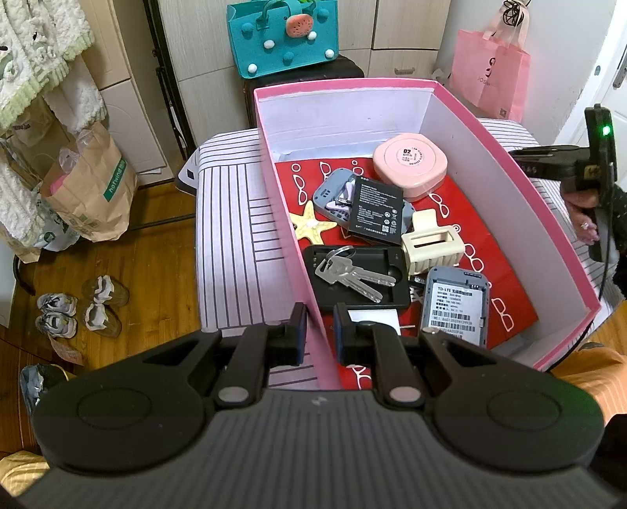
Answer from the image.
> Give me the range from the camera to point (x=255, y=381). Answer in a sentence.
Point (x=255, y=381) appears at a camera distance of 63 millimeters.
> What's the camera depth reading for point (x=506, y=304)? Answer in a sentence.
The distance from the camera to point (x=506, y=304) comes out to 223 millimeters.
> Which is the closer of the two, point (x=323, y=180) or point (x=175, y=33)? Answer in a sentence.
Of point (x=323, y=180) and point (x=175, y=33), nearest the camera position is point (x=323, y=180).
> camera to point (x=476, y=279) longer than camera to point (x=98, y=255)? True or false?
False.
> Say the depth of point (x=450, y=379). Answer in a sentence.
From the lens, point (x=450, y=379) is about 61 millimeters away.
